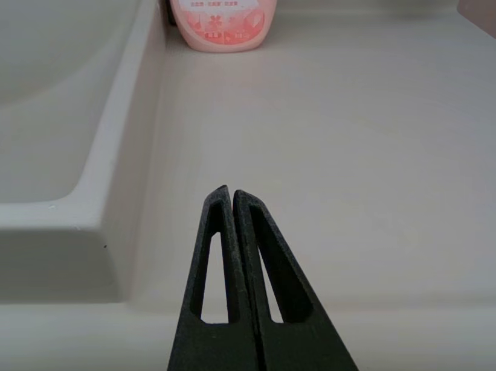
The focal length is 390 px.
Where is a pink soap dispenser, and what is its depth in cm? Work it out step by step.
Pixel: (220, 23)
Edge pixels: (177, 26), (270, 26)
Span in the image = 270 − 177 = 93 px
True span ≈ 9.3 cm
Distance from the camera = focal length × true span / span in the image = 390 × 9.3 / 93 = 39.0 cm
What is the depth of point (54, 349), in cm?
17.9
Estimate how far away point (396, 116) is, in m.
0.317
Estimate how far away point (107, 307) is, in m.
0.194
